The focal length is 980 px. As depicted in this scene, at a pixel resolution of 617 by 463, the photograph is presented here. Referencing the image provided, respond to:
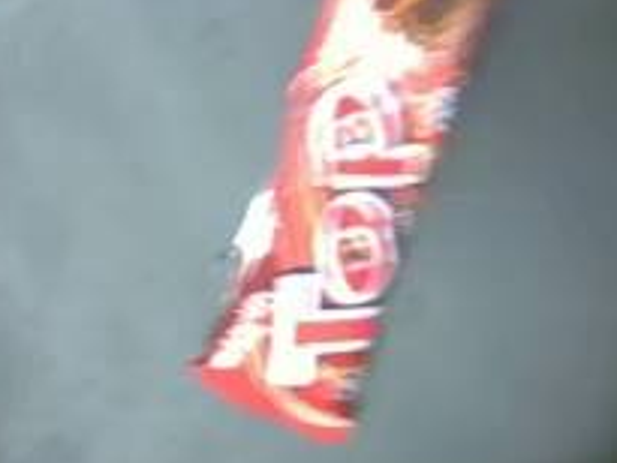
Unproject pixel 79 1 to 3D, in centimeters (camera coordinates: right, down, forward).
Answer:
(-6.9, -6.9, 28.7)

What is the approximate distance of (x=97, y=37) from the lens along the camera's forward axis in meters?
0.29

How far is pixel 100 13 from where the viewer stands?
11.34 inches

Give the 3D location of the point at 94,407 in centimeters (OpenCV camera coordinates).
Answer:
(-6.6, 5.4, 29.6)

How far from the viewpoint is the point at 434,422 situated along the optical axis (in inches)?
11.89

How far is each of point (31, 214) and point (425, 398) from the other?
0.13 m

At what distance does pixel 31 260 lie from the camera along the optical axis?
0.957ft

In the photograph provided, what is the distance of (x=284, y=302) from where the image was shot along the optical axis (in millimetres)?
297

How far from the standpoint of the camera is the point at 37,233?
0.29 m

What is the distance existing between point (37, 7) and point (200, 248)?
3.41 inches

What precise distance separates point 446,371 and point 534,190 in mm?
61

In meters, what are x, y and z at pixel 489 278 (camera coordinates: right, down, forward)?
(0.054, 0.014, 0.301)

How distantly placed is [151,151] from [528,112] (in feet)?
0.37

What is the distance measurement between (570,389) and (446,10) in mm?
121

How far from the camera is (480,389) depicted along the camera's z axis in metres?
0.30

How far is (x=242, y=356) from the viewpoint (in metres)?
0.30

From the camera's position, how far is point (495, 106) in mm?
298

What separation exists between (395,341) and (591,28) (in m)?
0.11
